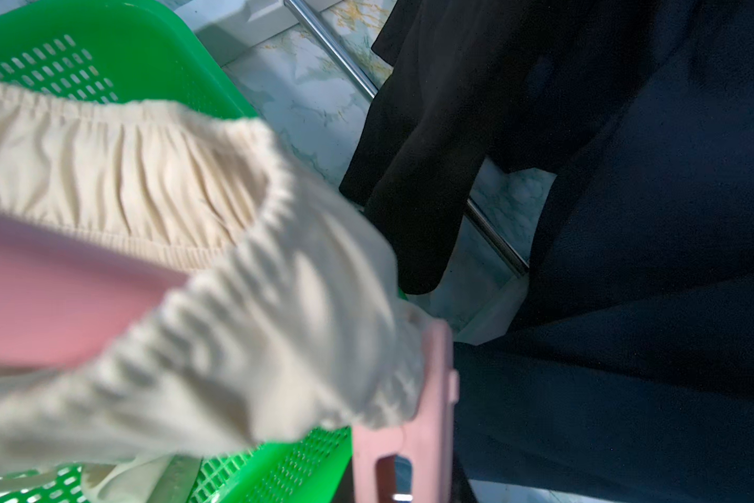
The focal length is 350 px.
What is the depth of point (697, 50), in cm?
18.4
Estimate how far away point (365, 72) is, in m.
0.398
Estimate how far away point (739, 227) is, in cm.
14.5
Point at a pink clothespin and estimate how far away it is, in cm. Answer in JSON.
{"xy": [419, 440], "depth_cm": 7.2}
